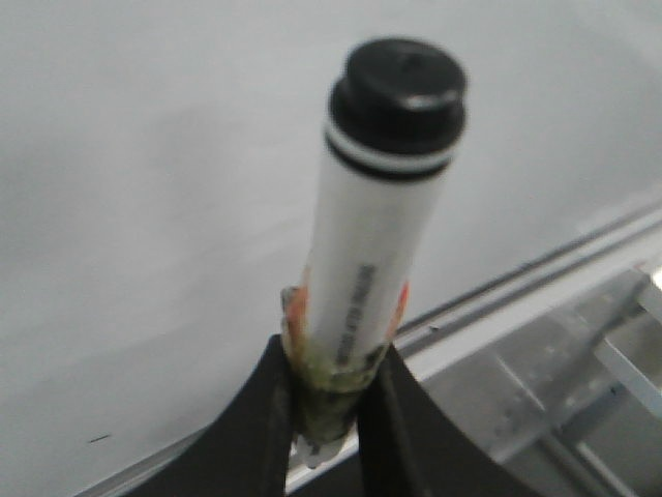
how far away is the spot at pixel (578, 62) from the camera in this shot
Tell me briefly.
In this image, the depth of the spot at pixel (578, 62) is roughly 14.7 centimetres.
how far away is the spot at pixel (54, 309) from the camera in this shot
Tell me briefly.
In this image, the depth of the spot at pixel (54, 309) is roughly 11.1 centimetres.
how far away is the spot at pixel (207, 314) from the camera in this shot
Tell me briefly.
In this image, the depth of the spot at pixel (207, 314) is roughly 13.9 centimetres.
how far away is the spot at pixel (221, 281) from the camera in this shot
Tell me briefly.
In this image, the depth of the spot at pixel (221, 281) is roughly 13.3 centimetres.
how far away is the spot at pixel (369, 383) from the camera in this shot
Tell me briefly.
In this image, the depth of the spot at pixel (369, 383) is roughly 9.4 centimetres.
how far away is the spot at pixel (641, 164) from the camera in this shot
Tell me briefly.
In this image, the depth of the spot at pixel (641, 164) is roughly 22.7 centimetres.
